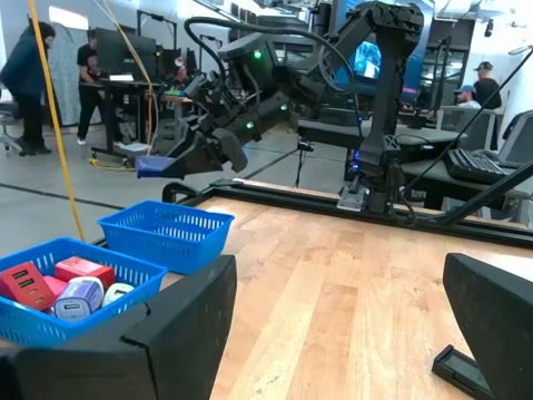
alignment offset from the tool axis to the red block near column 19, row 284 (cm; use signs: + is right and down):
-26.1, 11.7
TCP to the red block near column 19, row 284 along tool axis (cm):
17.1
